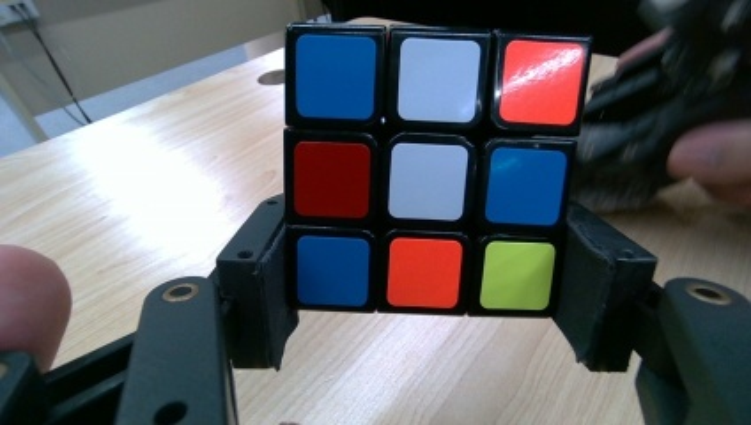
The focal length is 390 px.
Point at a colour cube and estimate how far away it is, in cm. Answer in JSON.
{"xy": [434, 112], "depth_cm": 7.9}
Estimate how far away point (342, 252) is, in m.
0.09
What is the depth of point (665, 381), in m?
0.07
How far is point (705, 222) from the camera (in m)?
0.24
